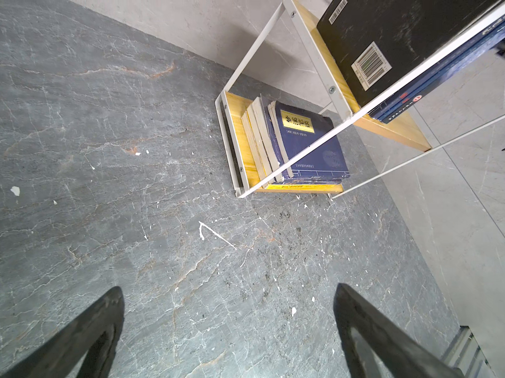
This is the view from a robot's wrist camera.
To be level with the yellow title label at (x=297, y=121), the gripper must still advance 32.4 cm.
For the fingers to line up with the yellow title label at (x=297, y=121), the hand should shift 12.2 cm right.
